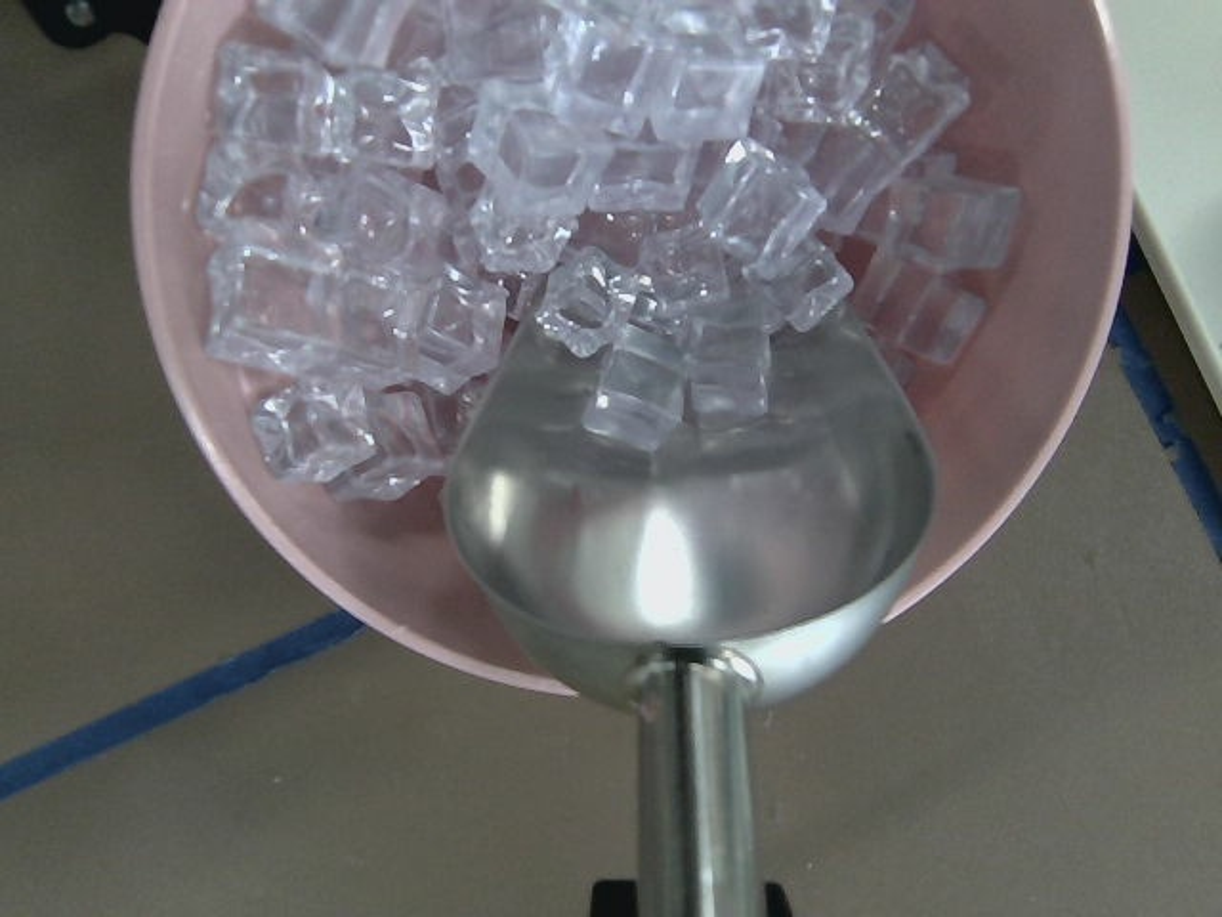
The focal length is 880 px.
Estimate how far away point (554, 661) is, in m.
0.155
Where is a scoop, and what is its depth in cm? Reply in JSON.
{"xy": [694, 581], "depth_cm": 14.9}
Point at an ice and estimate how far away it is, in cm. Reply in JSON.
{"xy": [634, 409], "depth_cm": 18.3}
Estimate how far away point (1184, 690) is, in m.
0.275
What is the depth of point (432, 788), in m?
0.273
